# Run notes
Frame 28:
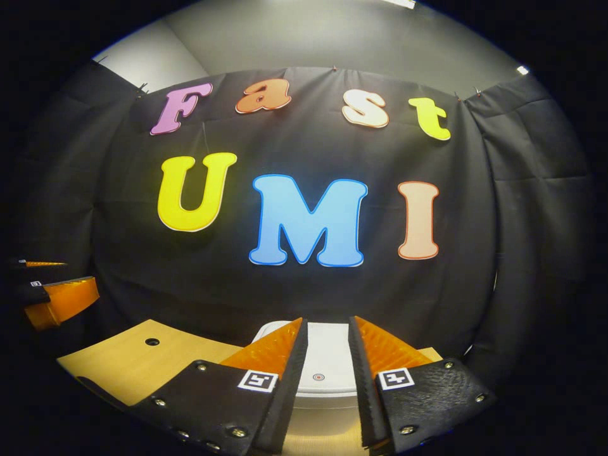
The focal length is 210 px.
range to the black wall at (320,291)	57.9 cm
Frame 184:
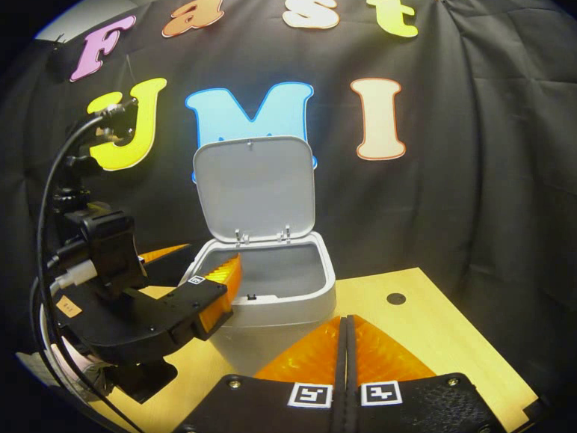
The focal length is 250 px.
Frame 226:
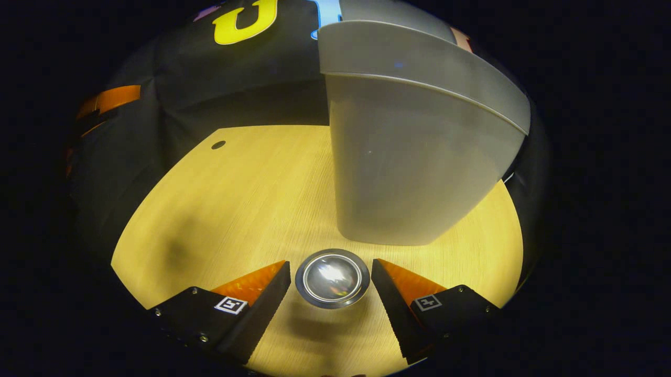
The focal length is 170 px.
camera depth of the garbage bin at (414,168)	11.1 cm
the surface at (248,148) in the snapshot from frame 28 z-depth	59.8 cm
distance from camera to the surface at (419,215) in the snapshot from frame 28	59.3 cm
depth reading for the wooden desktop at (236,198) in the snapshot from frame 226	28.8 cm
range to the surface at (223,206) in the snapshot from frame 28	58.9 cm
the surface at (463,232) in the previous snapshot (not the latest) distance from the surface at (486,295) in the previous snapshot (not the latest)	30.1 cm
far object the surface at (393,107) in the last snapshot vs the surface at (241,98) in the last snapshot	the surface at (241,98) in the last snapshot
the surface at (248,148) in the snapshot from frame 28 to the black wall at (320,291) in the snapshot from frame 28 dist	56.1 cm
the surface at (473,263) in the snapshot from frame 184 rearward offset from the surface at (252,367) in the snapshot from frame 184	36.4 cm
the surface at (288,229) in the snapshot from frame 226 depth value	24.8 cm
